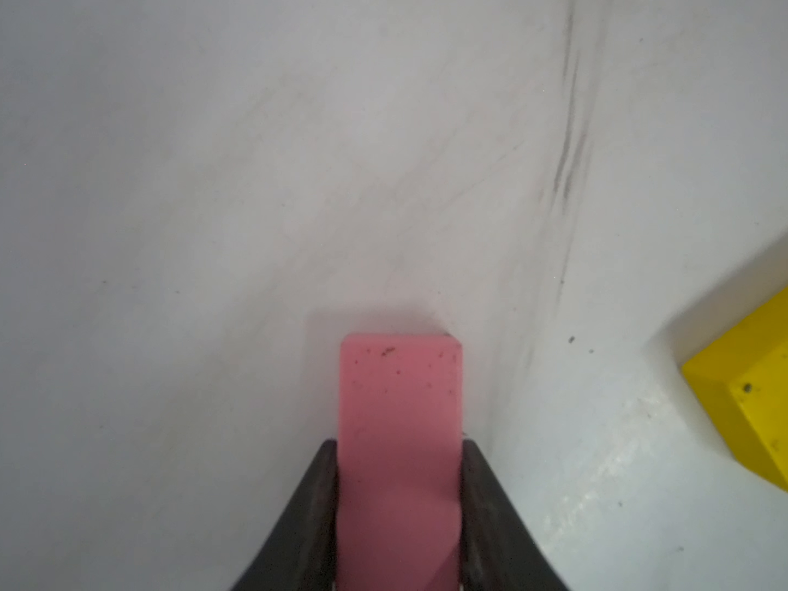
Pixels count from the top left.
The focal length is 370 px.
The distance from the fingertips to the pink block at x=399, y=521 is 0.5 in.
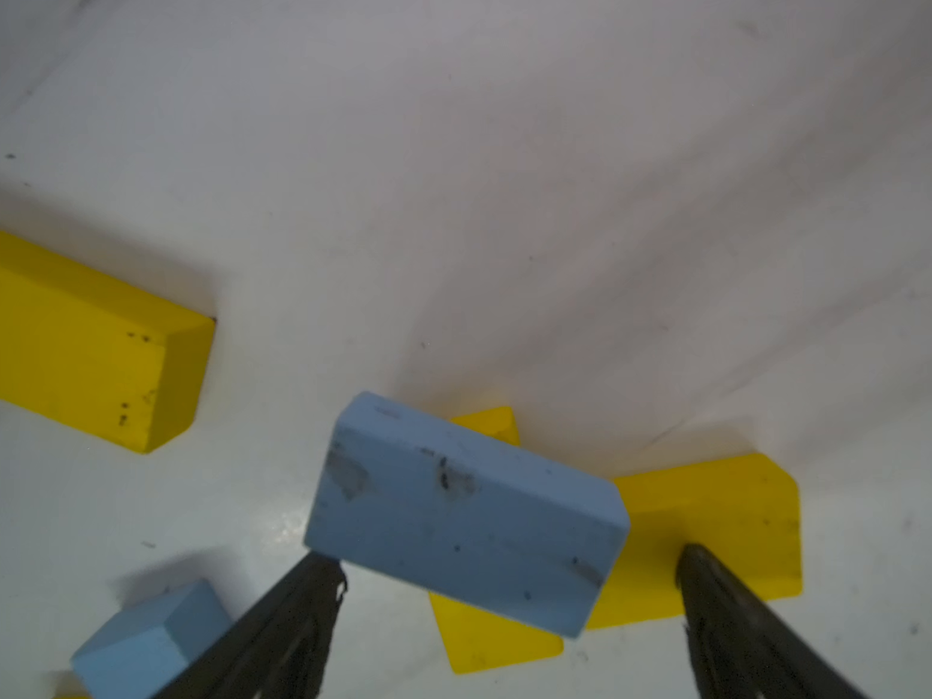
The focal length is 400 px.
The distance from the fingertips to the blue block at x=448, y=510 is 1.3 in.
